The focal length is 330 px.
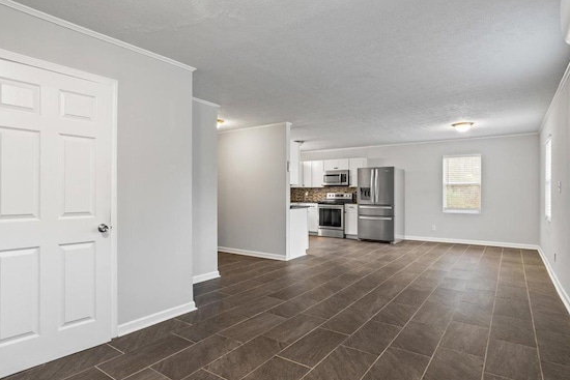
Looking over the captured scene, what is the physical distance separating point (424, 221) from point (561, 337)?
5.47 metres

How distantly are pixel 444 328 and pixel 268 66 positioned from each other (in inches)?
115

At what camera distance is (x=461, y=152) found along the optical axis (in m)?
7.61

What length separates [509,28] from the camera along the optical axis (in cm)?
259

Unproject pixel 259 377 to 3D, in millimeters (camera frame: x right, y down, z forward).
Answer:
(-163, 1201, 2119)

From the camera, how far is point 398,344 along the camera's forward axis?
261cm

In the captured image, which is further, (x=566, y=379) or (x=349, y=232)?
(x=349, y=232)

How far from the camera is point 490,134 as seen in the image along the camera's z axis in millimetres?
6989

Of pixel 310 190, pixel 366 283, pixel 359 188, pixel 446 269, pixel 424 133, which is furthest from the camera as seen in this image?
pixel 310 190

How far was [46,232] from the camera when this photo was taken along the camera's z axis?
2.33 m

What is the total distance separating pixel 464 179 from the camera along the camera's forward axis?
7603 mm

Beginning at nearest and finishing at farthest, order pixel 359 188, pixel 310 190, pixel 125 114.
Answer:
pixel 125 114 < pixel 359 188 < pixel 310 190

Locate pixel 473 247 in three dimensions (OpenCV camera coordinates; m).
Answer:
(3.96, 1.23, 7.09)

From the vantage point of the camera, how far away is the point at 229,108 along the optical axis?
482cm

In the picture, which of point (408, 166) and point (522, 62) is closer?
point (522, 62)

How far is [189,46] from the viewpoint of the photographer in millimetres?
2871

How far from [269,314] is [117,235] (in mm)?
1579

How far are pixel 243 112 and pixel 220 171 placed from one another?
5.75 ft

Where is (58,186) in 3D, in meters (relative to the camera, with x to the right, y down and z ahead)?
(-1.64, -0.02, 2.39)

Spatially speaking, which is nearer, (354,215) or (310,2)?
(310,2)

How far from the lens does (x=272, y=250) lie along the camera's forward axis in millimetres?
5855

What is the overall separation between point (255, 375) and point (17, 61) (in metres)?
2.61

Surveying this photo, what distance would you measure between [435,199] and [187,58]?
672 centimetres
